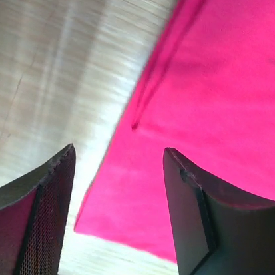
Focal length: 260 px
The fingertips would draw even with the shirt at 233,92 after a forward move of 47 millimeters.
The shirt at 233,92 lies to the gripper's right.
